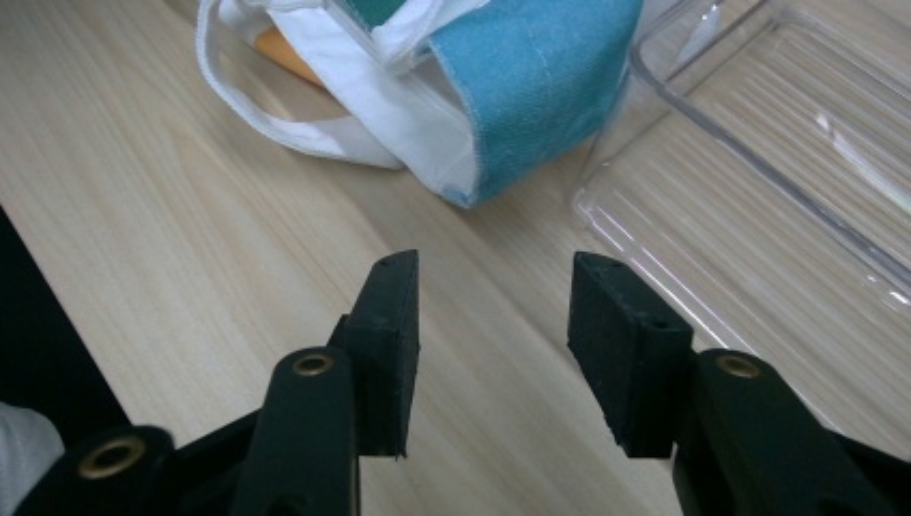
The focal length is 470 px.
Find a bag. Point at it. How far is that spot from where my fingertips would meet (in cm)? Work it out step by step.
Where the fingertips would meet: pixel (491, 284), depth ≈ 11.2 cm
Bag: pixel (473, 82), depth ≈ 11.2 cm
Ahead = object depth - fingertip depth = 11.2 - 11.2 = 0.0 cm
Right of the fingertips ≈ -0.4 cm
Down from the fingertips ≈ -4.8 cm
Distance = √(ahead² + right² + down²) = √(0.0² + (-0.4)² + (-4.8)²) = 4.8 cm
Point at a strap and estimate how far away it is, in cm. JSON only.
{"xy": [336, 138], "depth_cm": 17.7}
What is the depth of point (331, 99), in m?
0.198
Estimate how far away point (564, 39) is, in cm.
11.7
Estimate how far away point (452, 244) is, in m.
0.175
